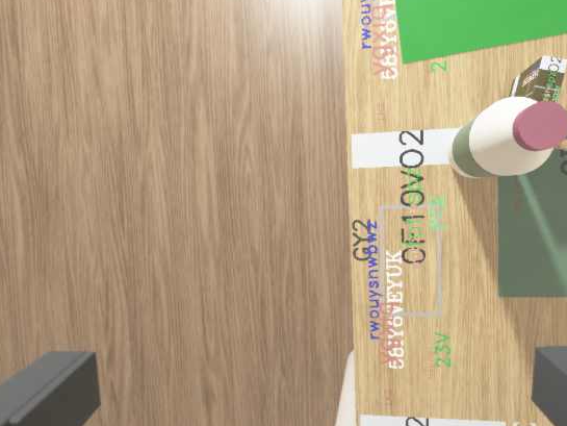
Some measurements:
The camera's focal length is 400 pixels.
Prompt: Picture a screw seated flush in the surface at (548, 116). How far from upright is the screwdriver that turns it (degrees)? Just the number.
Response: 0

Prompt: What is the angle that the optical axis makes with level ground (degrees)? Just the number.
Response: 76

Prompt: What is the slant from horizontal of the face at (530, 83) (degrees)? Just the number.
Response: 90

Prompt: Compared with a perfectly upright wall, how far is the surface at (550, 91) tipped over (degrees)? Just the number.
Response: 90

